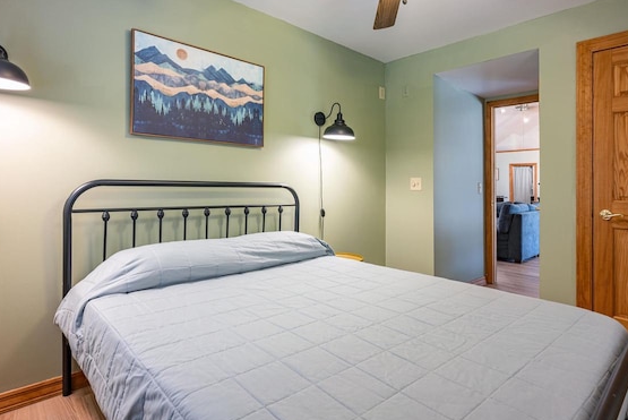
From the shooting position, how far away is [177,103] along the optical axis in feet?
7.23

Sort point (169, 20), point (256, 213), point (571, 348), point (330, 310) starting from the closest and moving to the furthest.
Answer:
point (571, 348)
point (330, 310)
point (169, 20)
point (256, 213)

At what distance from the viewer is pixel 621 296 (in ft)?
8.01

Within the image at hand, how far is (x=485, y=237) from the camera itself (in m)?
4.15

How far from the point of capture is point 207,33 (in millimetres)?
2353

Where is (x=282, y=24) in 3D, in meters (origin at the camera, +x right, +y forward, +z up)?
(-0.25, 2.76, 1.46)

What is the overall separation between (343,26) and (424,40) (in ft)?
2.58

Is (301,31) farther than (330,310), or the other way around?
(301,31)

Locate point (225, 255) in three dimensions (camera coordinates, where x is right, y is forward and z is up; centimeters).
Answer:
(-48, 195, -25)

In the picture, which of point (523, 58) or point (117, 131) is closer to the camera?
point (117, 131)

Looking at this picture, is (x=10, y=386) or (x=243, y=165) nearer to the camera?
(x=10, y=386)

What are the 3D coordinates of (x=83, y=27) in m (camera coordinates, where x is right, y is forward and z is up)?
(-1.23, 1.89, 0.97)

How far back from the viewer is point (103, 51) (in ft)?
6.43

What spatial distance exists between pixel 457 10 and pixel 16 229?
305 cm

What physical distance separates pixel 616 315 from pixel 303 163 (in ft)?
8.22

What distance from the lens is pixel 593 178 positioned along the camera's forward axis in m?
2.50

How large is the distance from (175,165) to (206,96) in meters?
0.50

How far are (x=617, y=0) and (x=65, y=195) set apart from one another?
12.0 feet

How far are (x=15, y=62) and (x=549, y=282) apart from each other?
143 inches

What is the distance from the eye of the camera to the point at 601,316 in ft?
4.37

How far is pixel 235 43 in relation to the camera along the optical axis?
2495mm

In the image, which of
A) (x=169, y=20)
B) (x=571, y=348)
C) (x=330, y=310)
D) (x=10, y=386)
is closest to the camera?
(x=571, y=348)

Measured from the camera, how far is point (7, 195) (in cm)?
171
